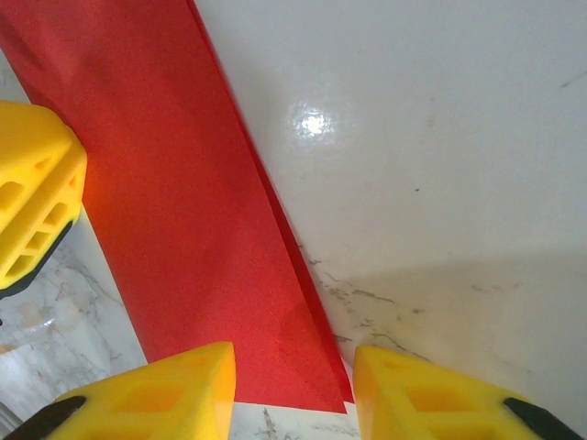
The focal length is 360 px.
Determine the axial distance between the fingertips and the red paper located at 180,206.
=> 3.4 cm
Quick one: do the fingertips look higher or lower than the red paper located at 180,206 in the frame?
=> lower
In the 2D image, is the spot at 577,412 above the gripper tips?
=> no
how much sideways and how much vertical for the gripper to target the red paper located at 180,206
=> left 3.6 cm, up 3.0 cm
